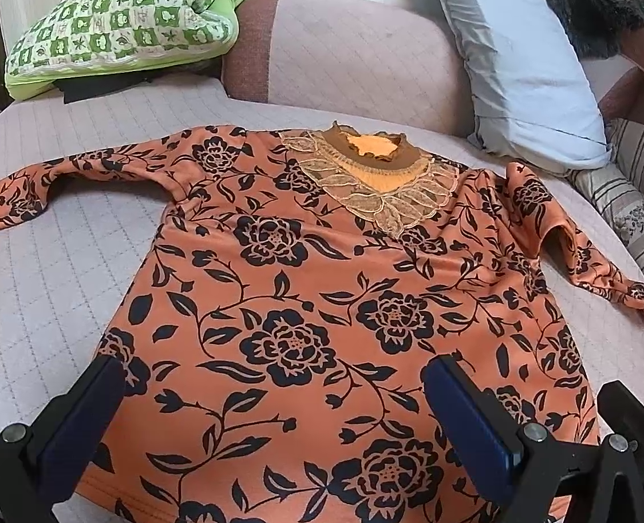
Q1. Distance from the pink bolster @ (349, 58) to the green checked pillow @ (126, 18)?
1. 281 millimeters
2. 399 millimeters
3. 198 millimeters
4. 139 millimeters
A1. 2. 399 millimeters

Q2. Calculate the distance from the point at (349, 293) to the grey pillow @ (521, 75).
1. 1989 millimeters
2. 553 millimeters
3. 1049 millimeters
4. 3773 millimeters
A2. 2. 553 millimeters

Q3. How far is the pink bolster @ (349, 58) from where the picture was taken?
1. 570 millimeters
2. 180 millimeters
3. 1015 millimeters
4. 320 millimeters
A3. 1. 570 millimeters

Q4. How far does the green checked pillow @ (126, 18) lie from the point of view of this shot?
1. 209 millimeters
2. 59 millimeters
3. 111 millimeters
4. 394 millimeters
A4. 4. 394 millimeters

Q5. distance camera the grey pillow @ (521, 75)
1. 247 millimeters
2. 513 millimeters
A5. 2. 513 millimeters

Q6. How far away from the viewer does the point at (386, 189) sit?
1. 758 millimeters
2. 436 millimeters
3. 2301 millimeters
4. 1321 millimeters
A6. 2. 436 millimeters

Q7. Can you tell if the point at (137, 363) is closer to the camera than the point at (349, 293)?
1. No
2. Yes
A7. 2. Yes

